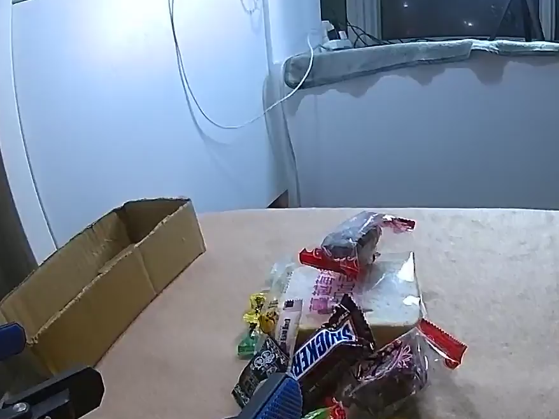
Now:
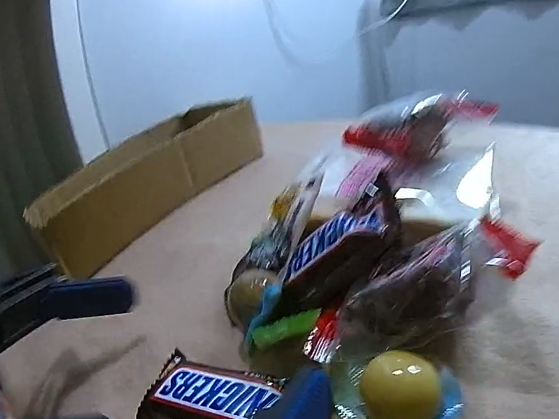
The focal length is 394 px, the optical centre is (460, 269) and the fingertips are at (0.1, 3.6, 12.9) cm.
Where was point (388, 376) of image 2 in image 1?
out of view
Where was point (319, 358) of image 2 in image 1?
out of view
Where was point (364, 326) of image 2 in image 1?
[360, 409]
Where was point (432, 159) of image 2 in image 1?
[371, 266]
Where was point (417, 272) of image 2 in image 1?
[392, 372]
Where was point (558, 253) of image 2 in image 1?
[472, 331]
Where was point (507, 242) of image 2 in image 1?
[445, 343]
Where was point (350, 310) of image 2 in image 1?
[350, 399]
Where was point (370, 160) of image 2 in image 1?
[328, 275]
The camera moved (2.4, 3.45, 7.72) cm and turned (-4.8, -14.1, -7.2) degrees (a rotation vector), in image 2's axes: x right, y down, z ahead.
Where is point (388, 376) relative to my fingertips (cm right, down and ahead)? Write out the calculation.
In image 1: out of view, so can't triangulate
Depth ≈ 11.9 cm
Right of the camera ≈ -2.3 cm
Down from the camera ≈ 3.4 cm
Offset = (right, down, depth) - fingertips = (-2.3, 3.4, 11.9) - (0.1, 3.6, 12.9) = (-2.4, -0.2, -1.0) cm
Would closing now pinch that exact spot? maybe
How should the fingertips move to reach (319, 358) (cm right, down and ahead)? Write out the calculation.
In image 1: out of view, so can't triangulate
Depth ≈ 13.1 cm
Right of the camera ≈ -5.0 cm
Down from the camera ≈ 3.2 cm
Offset = (right, down, depth) - fingertips = (-5.0, 3.2, 13.1) - (0.1, 3.6, 12.9) = (-5.1, -0.4, 0.2) cm
Would closing now pinch that exact spot? no
